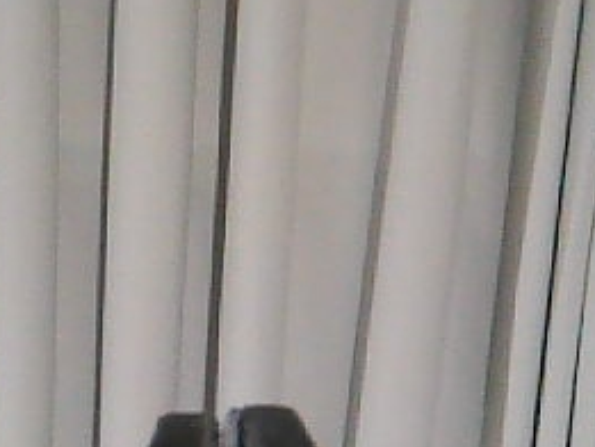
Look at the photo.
Q1. What's the camera's distance to pixel 69,429 (inches)? A rough figure will do. Just the number.
A1. 43

Q2. Pixel 219,158 — depth (inches)? A rough figure will do. Just the number.
A2. 40

Q3. Relative to the camera, is pixel 12,194 farther off than pixel 340,445?
A3. No

Q4. Find the depth of pixel 573,197. (in inches) A rough figure will do. Just the number.
A4. 41

